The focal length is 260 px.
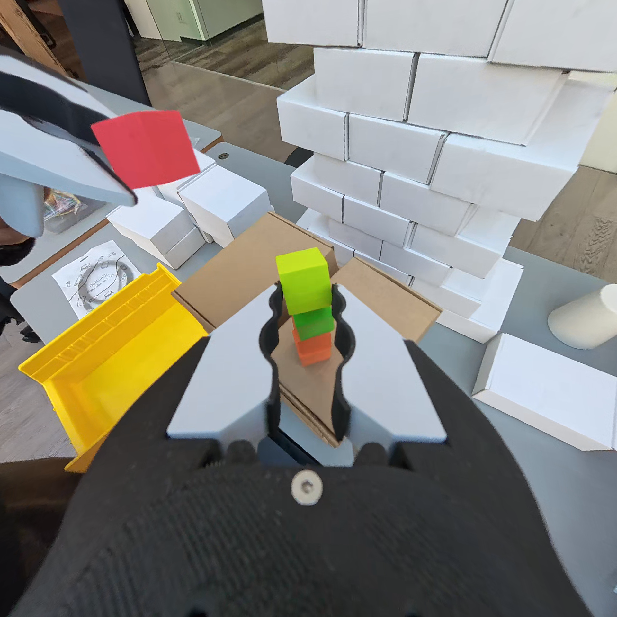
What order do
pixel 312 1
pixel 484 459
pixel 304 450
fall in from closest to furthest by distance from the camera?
pixel 484 459
pixel 312 1
pixel 304 450

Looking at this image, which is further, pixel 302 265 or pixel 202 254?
pixel 202 254

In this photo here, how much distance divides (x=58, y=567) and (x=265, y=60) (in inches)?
168.36

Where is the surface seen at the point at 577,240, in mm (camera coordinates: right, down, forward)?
(1474, -372, 1417)

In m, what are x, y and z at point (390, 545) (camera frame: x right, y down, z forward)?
(0.014, 0.039, 0.043)

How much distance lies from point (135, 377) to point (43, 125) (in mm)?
481

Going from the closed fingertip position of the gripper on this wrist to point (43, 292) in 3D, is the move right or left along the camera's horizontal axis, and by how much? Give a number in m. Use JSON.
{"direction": "left", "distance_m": 0.653}

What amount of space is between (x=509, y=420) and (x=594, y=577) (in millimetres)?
181

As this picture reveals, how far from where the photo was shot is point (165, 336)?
21.34 inches

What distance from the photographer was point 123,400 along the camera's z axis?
0.484 meters

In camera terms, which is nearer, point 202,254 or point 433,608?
point 433,608

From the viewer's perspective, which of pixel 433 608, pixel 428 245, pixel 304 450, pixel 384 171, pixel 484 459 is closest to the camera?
pixel 433 608

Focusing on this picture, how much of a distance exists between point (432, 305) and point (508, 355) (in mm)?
266

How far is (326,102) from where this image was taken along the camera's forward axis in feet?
0.957

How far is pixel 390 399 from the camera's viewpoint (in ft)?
0.235

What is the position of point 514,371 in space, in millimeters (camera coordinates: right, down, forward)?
(311, 95, 391)

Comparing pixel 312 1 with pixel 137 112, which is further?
pixel 312 1

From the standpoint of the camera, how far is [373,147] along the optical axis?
0.297 metres

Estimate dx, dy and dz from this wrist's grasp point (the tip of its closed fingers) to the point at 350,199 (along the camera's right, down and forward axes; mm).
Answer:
(61, -144, 223)

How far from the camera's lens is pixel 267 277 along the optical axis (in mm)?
275

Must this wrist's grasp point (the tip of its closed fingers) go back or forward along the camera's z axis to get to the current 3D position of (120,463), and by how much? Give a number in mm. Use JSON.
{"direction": "back", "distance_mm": 96}

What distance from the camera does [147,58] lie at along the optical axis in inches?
137.96

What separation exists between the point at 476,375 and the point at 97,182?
1.745 feet

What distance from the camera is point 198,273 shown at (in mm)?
286

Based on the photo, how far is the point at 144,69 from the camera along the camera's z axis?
3.307 m

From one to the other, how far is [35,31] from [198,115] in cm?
155.8

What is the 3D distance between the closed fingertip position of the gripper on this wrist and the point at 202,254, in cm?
57.3
